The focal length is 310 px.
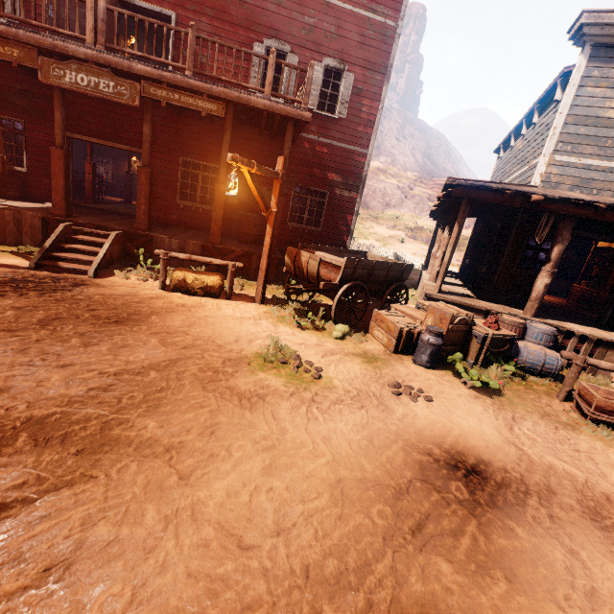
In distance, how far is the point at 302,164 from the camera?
1136 cm

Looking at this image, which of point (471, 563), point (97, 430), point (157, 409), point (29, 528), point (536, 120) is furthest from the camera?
point (536, 120)

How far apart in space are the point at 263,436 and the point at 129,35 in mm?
17293

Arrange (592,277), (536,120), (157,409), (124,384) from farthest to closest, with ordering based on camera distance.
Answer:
(592,277) > (536,120) > (124,384) > (157,409)

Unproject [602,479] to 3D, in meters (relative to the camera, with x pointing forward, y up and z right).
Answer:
(3.70, -2.08, 3.57)

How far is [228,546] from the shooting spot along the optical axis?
7.05 ft

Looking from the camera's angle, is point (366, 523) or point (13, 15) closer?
point (366, 523)

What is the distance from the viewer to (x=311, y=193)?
11.9 metres

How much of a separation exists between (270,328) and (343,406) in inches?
105

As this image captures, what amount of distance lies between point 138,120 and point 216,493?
11.8 m

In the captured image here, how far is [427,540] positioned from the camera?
2508 mm

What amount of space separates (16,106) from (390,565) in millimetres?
14420

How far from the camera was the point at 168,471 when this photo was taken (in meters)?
2.62

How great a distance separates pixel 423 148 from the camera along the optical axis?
71.1 metres

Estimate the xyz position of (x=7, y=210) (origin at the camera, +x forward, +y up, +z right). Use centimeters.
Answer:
(780, 245, -762)

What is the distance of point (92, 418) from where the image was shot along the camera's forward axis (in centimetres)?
303

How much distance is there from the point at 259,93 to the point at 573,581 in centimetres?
1285

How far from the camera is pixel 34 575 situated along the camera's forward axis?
1.78m

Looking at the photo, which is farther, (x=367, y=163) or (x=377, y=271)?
(x=367, y=163)

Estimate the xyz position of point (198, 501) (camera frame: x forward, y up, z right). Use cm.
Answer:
(243, -154, -86)

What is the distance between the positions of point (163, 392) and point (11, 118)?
1168cm

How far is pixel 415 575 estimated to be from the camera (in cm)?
221

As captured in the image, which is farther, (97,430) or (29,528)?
(97,430)
